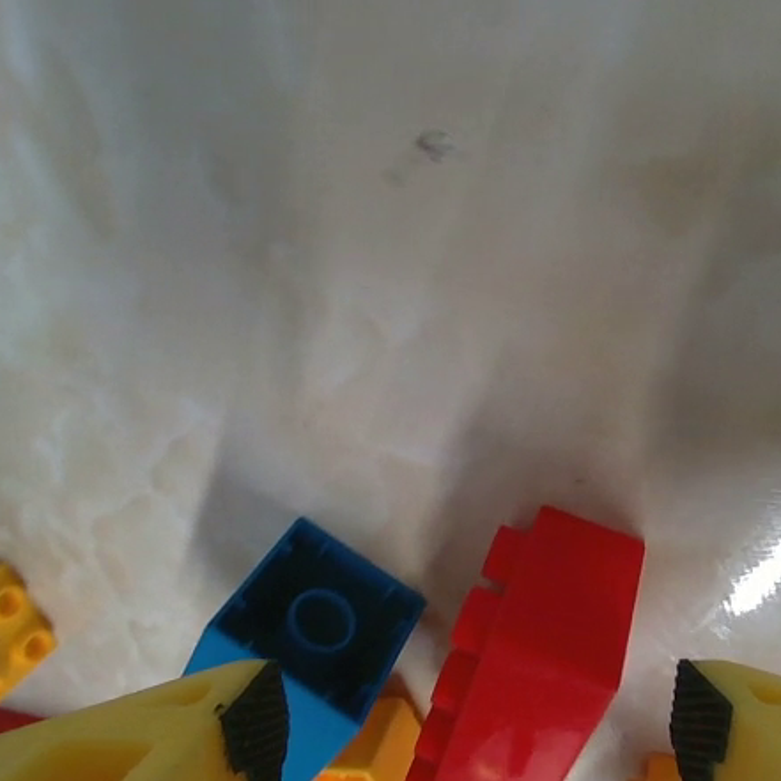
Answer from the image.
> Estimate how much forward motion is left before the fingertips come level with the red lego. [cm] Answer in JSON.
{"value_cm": 0.6}
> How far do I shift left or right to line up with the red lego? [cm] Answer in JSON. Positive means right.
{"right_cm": 0.8}
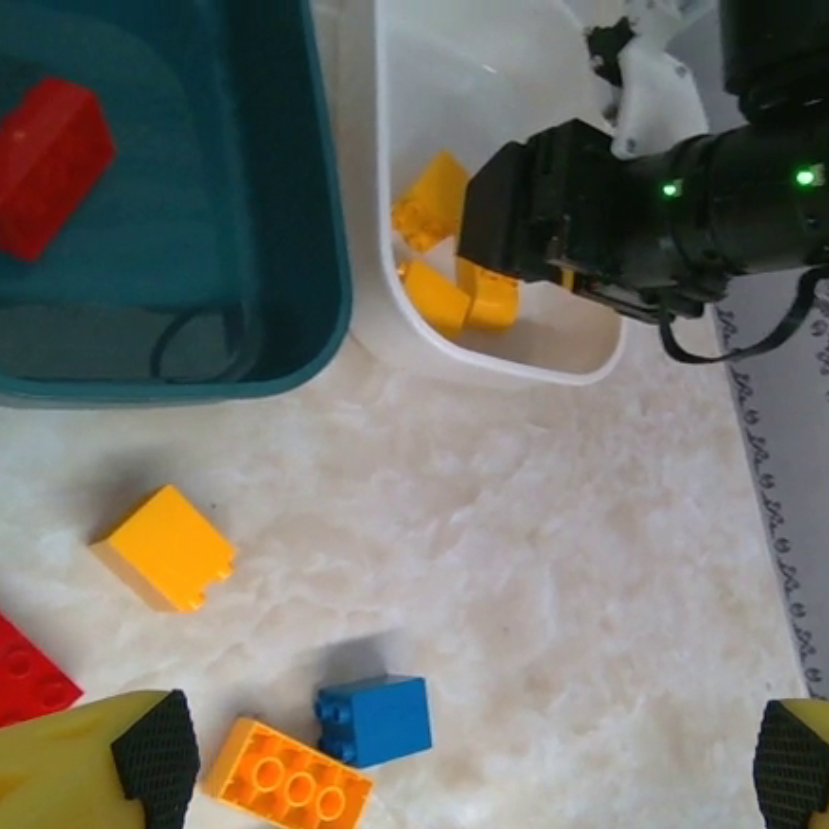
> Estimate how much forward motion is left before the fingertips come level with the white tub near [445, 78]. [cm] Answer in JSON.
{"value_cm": 44.1}
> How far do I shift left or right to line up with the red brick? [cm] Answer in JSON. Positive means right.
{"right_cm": -16.2}
